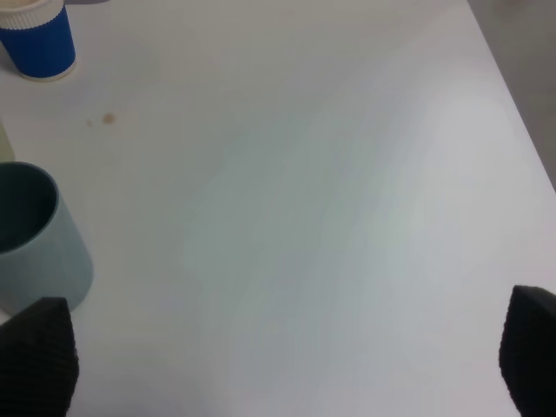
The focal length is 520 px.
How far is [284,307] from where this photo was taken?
380 mm

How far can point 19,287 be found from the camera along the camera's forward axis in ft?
1.104

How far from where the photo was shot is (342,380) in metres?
0.348

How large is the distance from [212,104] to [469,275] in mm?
282

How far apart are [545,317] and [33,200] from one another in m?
0.352

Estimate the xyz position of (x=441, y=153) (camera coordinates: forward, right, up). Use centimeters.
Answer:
(48.4, 15.3, 5.4)

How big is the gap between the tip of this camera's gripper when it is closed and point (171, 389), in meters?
0.247

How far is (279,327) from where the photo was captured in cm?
37.0

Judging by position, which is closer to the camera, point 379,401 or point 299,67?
point 379,401

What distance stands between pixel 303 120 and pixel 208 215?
14.4 cm

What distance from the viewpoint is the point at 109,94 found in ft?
1.681

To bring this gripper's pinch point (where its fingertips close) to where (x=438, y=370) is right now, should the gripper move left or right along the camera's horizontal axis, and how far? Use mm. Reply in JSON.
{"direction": "right", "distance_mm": 105}

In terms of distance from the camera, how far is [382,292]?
391 millimetres

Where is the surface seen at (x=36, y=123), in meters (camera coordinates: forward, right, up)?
(0.485, -0.220, 0.081)

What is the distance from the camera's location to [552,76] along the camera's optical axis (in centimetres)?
86.1

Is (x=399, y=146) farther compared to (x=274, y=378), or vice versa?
(x=399, y=146)

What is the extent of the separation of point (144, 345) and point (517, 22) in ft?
2.339

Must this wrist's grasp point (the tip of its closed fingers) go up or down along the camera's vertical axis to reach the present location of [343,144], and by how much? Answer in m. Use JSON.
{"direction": "up", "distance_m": 0.093}

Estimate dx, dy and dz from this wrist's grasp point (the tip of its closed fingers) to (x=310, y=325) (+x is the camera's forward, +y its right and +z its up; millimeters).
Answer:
(253, 20, -50)

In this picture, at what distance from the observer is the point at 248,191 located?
44.6 cm

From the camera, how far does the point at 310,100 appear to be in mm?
522

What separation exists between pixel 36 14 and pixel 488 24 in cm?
62.1

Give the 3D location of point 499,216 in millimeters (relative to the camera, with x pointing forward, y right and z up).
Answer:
(441, 187, -4)

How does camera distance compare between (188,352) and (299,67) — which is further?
(299,67)

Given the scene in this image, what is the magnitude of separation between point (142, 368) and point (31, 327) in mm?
264
